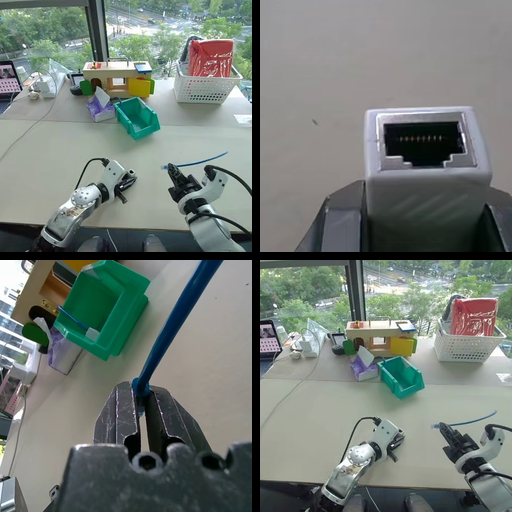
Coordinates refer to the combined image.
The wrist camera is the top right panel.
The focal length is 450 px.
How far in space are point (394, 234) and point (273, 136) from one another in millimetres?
57

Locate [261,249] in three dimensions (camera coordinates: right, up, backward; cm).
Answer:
(-2.8, -2.8, -10.0)

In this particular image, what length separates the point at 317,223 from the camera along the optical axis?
0.243 feet

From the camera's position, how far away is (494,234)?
0.233 feet

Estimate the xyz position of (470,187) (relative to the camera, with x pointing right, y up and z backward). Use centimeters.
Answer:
(1.4, -1.0, -7.4)

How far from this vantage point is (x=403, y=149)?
3.24 inches

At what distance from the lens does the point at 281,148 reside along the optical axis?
12.1cm

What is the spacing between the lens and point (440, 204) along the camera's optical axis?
0.076 meters

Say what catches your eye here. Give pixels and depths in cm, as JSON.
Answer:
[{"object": "small white plastic coupler", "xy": [424, 195], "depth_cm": 7.5}]

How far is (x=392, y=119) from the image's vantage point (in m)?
0.083

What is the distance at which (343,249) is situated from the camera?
0.067 meters

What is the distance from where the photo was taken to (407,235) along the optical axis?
80 mm
